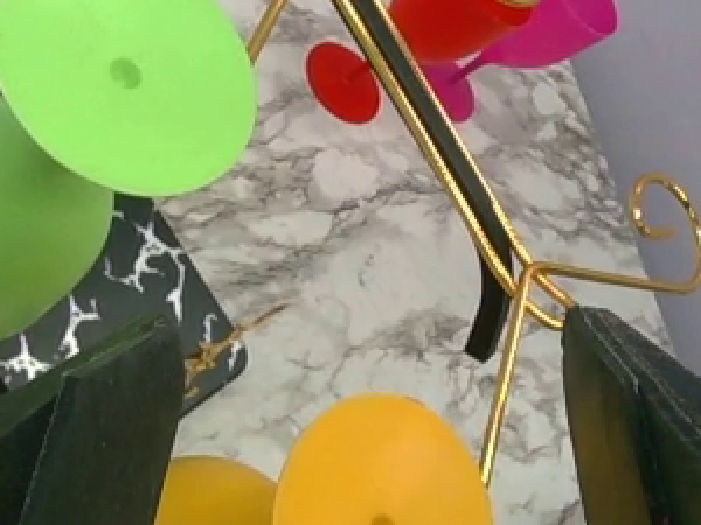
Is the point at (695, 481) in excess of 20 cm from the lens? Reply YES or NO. NO
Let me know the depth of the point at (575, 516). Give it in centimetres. Approximately 72.8 cm.
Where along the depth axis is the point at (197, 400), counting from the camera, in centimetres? 54.0 cm.
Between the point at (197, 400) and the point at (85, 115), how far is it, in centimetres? I'd say 32.4 cm.
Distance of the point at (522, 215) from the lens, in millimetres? Depth: 831 mm.
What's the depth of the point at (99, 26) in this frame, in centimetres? Maybe 25.0 cm.
